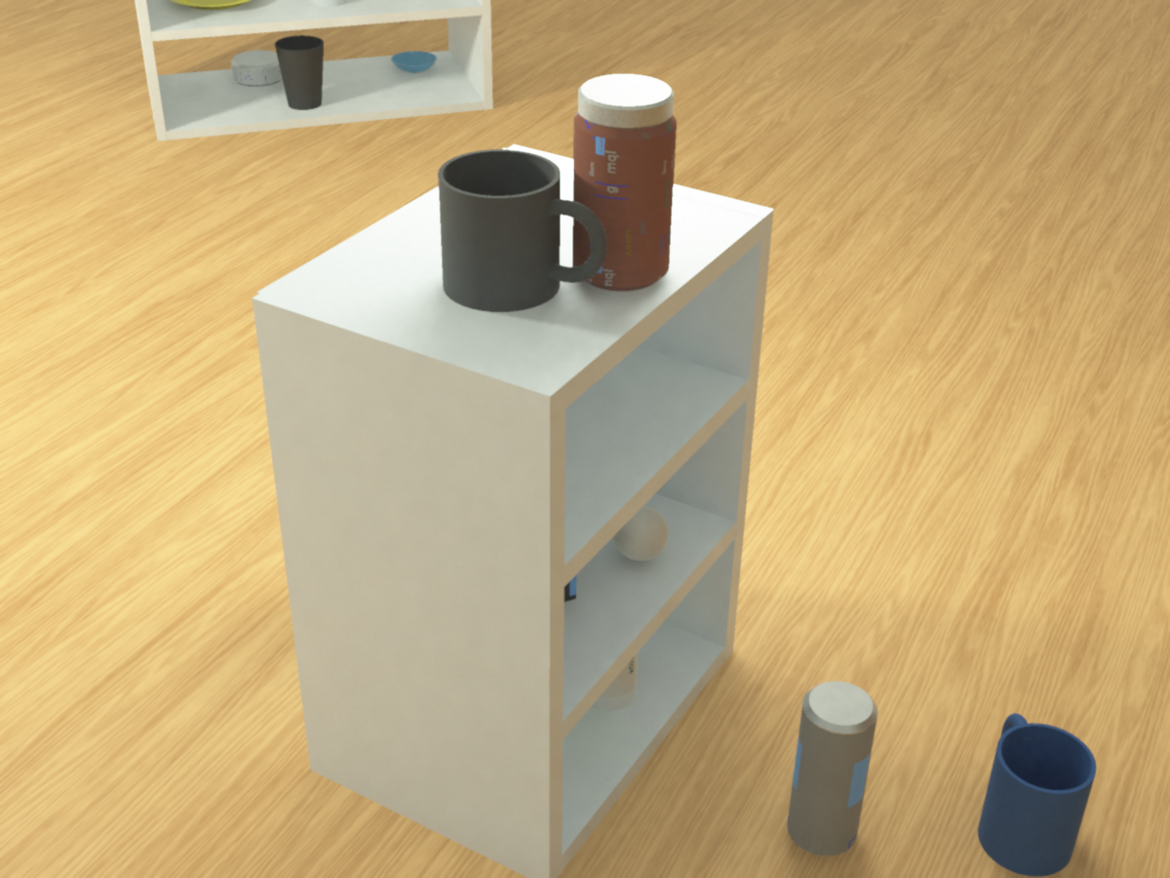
Depth-wise, how much farther is the can at (831, 768) than the jar at (625, 177)?
Answer:
14.4 centimetres
What distance separates the mug at (508, 231) from the camera?
Answer:
89.5 centimetres
How much distance separates the camera from the ball at (643, 535)?
Answer:
112.3 centimetres
delta depth the spot at pixel (717, 636) vs the spot at pixel (389, 863)?
Answer:
18.0 centimetres
Camera distance of the spot at pixel (985, 406)?
Answer:
163.7 centimetres
